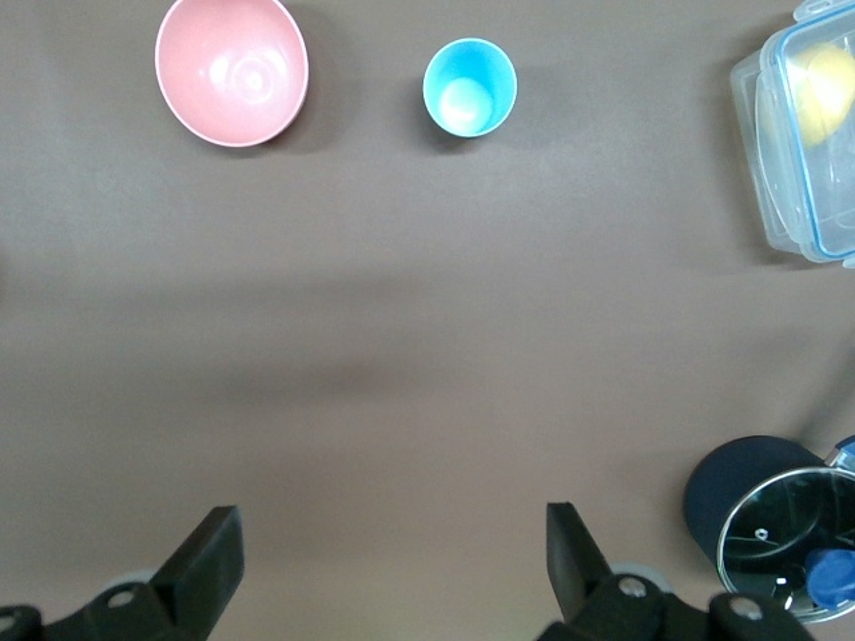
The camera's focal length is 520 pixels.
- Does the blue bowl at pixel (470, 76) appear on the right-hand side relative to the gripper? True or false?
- True.
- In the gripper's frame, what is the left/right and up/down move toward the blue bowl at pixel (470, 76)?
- Right 5.2 centimeters; up 25.2 centimeters.
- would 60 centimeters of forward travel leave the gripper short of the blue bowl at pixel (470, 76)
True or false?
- False.
